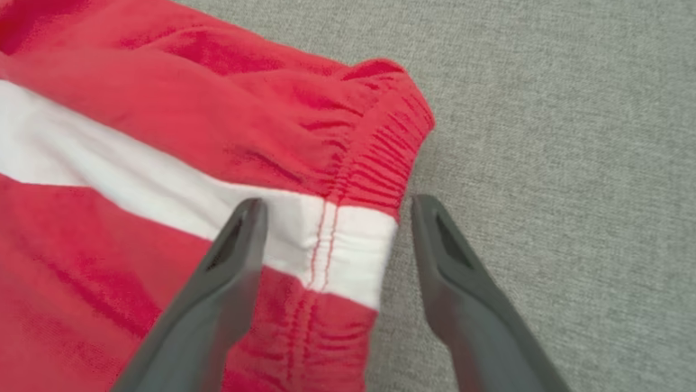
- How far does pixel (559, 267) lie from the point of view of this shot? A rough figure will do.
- 15 centimeters
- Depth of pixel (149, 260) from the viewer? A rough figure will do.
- 13 centimeters
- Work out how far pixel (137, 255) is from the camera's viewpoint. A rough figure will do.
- 13 centimeters
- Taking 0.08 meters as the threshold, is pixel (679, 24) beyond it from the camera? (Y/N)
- Y
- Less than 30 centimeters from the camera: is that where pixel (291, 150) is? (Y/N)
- Y
